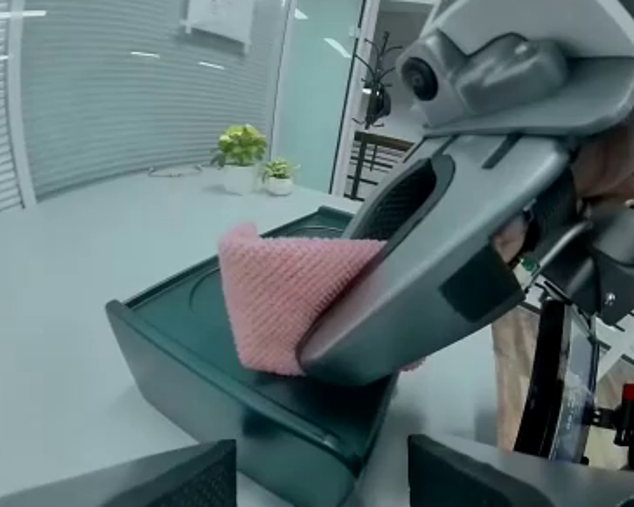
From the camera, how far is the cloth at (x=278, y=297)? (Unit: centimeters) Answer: It's roughly 10.0 cm from the lens.
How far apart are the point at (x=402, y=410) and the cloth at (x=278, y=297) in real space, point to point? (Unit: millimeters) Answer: roughly 130 mm
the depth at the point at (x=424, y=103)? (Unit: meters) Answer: Maybe 0.121 m.
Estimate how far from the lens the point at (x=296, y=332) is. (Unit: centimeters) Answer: 10.2 cm, roughly.
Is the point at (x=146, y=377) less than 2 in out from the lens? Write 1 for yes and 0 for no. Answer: 0
